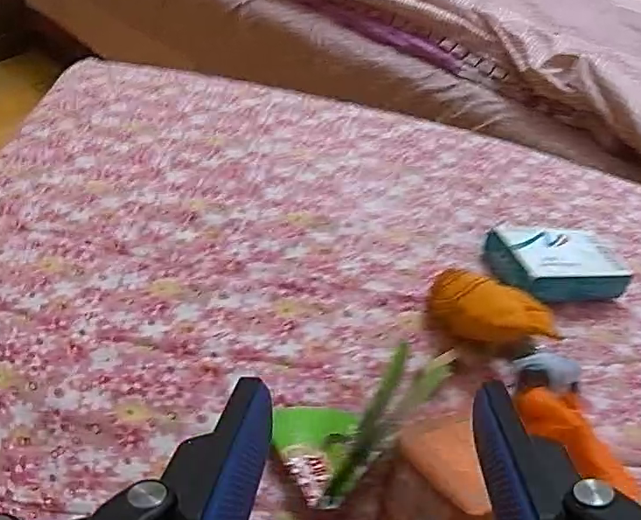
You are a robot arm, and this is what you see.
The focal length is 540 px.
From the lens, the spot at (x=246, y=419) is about 0.103 meters away.
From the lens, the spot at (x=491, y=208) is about 0.355 meters away.
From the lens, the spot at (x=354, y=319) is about 0.262 meters away.
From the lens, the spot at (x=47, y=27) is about 1.371 meters away.
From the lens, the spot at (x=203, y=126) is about 0.358 meters away.
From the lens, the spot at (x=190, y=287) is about 0.256 meters away.
